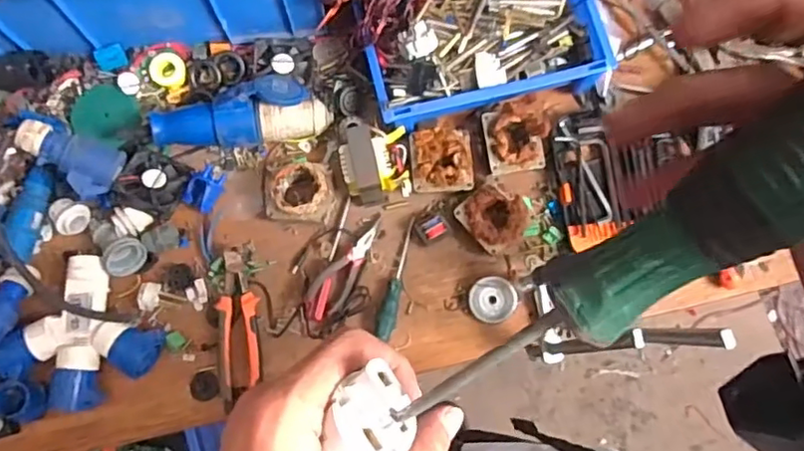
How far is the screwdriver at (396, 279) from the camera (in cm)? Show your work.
Opposite edges: (411, 218), (380, 339)
Physical span across the line of sight ≈ 17.0 cm
Span in the image = √((411 - 380)² + (339 - 218)²) = 125 px
Focal length ≈ 600 px
Depth = focal length × physical span / span in the image = 600 × 17.0 / 125 = 81.6 cm
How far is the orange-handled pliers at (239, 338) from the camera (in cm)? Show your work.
Opposite edges: (228, 250), (233, 404)
Physical span across the line of sight ≈ 20.2 cm
Span in the image = √((233 - 228)² + (404 - 250)²) = 154 px
Depth = focal length × physical span / span in the image = 600 × 20.2 / 154 = 78.7 cm
